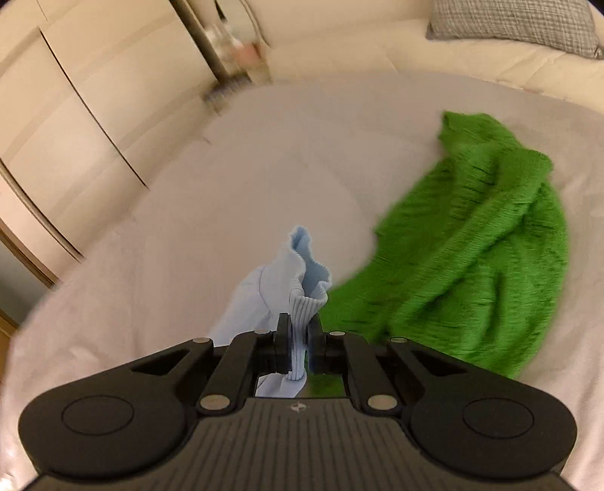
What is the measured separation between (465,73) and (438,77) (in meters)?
0.06

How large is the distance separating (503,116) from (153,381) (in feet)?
1.97

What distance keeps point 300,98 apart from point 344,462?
0.85 m

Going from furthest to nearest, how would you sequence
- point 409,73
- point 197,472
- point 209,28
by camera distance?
point 209,28 > point 409,73 > point 197,472

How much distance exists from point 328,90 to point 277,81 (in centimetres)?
28.1

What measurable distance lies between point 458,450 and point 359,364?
0.04 meters

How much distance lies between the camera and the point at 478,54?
1.235ft

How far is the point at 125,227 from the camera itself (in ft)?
2.79

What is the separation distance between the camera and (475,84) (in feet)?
1.36

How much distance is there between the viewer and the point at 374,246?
0.32m

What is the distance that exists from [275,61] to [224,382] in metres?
1.09

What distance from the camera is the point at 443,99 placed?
468mm

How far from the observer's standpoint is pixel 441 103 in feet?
1.54

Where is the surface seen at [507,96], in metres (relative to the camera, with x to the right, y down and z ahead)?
(0.406, -0.316, 0.378)

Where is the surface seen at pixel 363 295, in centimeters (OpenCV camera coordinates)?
(6.4, 4.2, 28.9)

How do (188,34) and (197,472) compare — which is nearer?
(197,472)

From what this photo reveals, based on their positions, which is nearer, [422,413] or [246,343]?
[422,413]

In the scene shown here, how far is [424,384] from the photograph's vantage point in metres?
0.06

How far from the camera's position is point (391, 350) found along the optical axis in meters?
0.08

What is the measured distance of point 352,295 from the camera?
0.975 ft

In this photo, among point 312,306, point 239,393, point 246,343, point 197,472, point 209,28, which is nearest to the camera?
point 197,472

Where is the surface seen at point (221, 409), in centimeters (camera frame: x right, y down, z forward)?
(-1.8, 3.4, 5.4)

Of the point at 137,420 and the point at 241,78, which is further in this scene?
the point at 241,78
